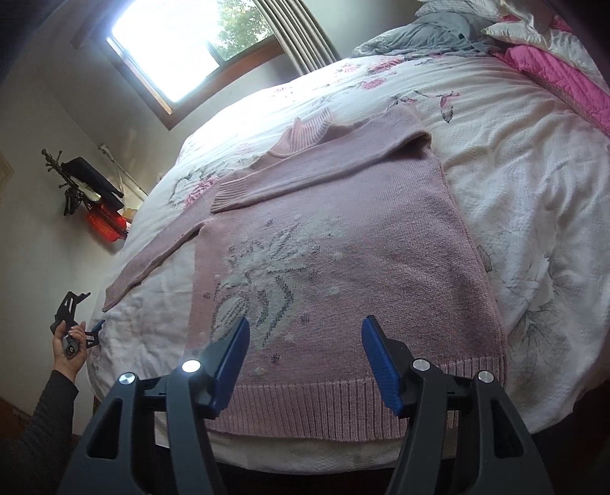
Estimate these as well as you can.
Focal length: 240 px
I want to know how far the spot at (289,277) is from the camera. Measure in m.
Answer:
0.306 metres
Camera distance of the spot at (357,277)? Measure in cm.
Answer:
25.9 centimetres
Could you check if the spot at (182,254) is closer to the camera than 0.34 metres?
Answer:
no
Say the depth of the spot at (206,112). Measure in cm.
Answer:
173.8 centimetres
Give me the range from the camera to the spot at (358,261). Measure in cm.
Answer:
26.7 centimetres
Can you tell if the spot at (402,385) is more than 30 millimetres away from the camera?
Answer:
yes
